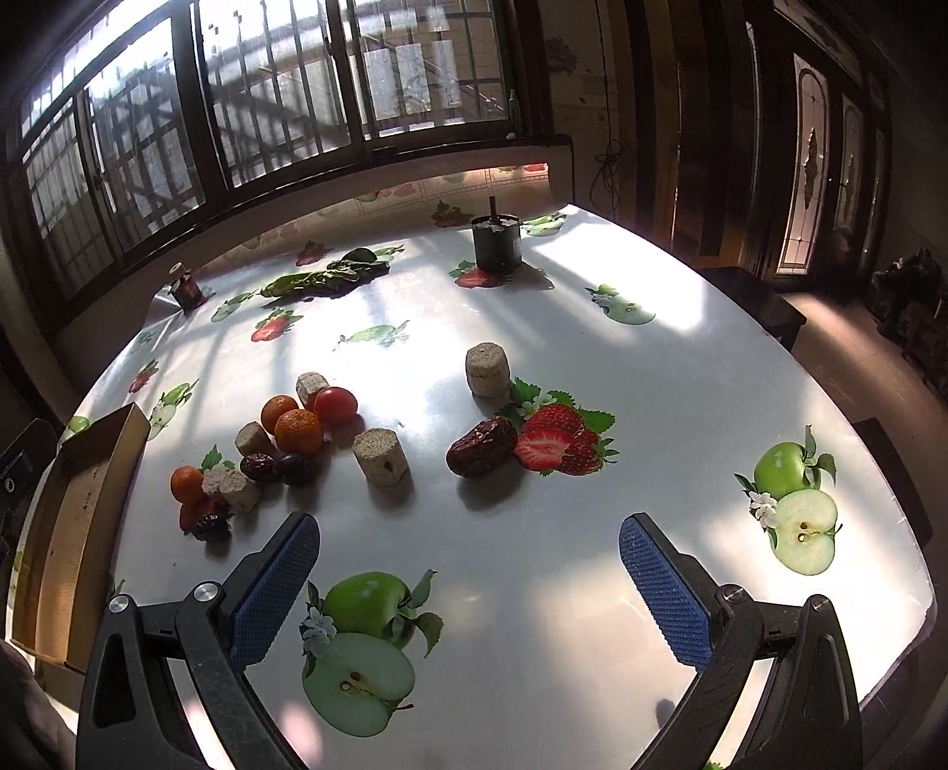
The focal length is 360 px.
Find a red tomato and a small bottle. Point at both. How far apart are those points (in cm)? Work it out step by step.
Red tomato: at (333, 404), depth ~ 24.8 cm
Small bottle: at (185, 289), depth ~ 54.1 cm
Offset across the image ~ 53.0 cm
Depth offset = 54.1 - 24.8 = 29.3 cm
Straight-line distance = sqrt(offset across the image**2 + depth offset**2) = sqrt(53.0**2 + 29.3**2) = 60.6 cm
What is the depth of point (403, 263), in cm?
47.6
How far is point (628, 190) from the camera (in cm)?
116.6
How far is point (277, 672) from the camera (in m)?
0.136
